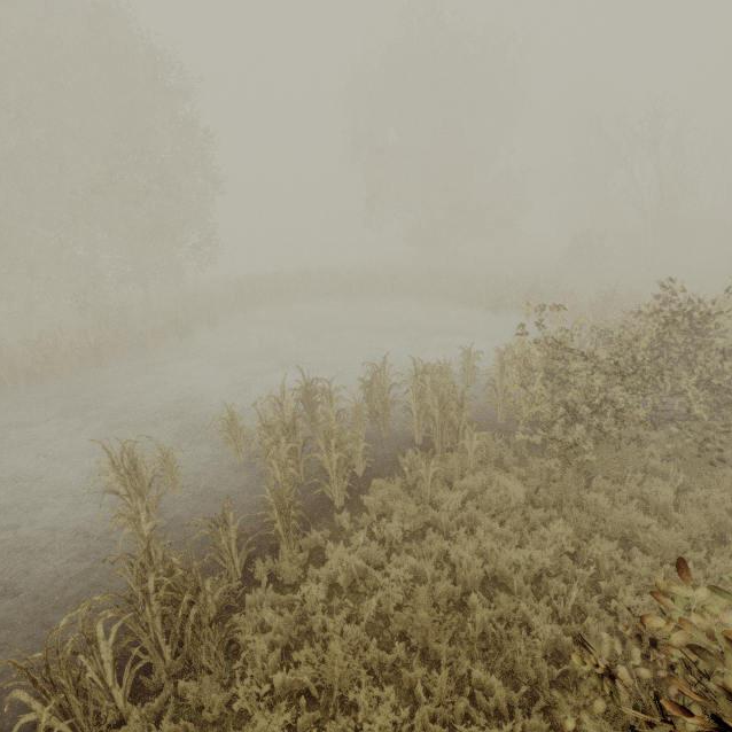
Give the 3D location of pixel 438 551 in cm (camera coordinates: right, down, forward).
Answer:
(115, 293, 582)

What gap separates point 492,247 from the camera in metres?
34.7

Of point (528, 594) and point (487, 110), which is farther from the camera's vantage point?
point (487, 110)

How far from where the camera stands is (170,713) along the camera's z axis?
4.08 metres

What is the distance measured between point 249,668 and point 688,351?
935 cm

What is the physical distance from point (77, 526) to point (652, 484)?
11.0 metres

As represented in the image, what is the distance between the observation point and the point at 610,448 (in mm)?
7966

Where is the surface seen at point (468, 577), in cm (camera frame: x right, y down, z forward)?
(148, 306, 531)

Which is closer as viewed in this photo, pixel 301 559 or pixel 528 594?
pixel 528 594

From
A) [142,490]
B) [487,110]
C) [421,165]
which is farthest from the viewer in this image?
[487,110]

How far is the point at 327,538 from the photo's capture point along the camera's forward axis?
6.46 meters

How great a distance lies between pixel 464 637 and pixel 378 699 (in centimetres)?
131

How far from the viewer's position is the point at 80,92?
1648 cm

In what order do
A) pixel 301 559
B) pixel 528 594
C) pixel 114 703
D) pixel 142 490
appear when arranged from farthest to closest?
pixel 142 490, pixel 301 559, pixel 528 594, pixel 114 703

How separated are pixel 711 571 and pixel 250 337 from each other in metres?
17.4

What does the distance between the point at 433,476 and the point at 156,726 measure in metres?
4.91

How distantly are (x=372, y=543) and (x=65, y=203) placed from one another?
23.8 m

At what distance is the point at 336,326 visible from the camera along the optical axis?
63.3 ft

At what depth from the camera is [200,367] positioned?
1486cm

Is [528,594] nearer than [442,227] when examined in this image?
Yes

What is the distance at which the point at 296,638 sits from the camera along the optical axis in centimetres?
492

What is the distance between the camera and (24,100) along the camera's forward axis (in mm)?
14881
